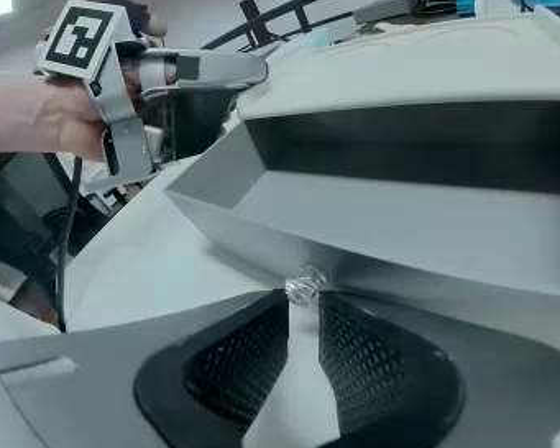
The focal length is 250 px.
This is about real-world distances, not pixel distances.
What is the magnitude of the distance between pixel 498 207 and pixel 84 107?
294 mm

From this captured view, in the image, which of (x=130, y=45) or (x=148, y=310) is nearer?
(x=130, y=45)

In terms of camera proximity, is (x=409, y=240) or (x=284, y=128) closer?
(x=409, y=240)

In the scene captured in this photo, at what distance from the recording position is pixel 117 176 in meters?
0.183

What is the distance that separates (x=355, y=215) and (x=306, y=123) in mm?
113

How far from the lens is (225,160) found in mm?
213

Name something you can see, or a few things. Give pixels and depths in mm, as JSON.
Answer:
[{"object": "tray", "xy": [431, 201], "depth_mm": 142}]

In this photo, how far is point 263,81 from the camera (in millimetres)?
199

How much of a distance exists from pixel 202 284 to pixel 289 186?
11.0 centimetres

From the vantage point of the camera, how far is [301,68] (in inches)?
8.65

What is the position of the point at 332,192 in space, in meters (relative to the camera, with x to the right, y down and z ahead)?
(0.041, -0.024, 0.188)

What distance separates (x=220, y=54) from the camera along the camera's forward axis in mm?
171

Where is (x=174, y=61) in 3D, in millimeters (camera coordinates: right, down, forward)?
(-88, -126, 164)

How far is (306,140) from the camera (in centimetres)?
24.4

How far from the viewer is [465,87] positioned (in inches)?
3.45

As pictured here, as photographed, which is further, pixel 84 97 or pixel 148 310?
pixel 148 310

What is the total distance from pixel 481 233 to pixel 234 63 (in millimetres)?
221

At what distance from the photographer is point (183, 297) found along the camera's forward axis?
19.7 cm
